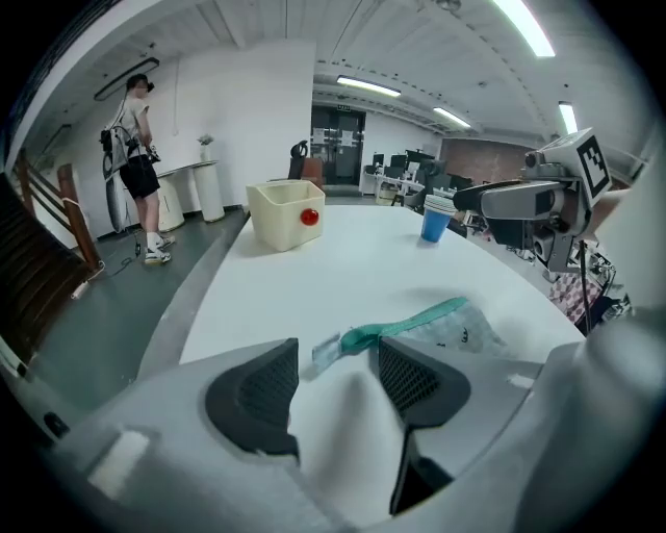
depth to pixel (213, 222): 171 cm
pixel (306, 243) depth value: 30 cm
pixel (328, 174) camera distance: 434 cm
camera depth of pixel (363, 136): 378 cm
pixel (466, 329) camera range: 13 cm
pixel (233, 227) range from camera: 157 cm
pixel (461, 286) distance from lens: 21 cm
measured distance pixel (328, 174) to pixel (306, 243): 479 cm
